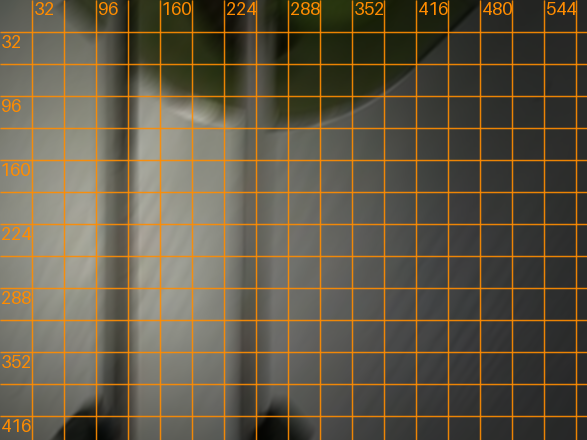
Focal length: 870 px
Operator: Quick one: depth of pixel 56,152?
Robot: 24.7 centimeters
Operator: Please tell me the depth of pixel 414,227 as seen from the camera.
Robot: 25.4 centimeters
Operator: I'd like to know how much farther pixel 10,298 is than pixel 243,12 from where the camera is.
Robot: 4.2 centimeters
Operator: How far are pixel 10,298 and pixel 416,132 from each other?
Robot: 12.7 centimeters
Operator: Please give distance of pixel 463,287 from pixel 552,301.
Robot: 2.6 centimeters
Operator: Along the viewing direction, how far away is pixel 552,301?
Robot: 25.8 centimeters
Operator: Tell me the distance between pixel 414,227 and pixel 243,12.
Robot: 8.1 centimeters
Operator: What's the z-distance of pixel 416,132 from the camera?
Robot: 25.0 centimeters
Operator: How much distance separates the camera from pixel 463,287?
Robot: 25.6 centimeters
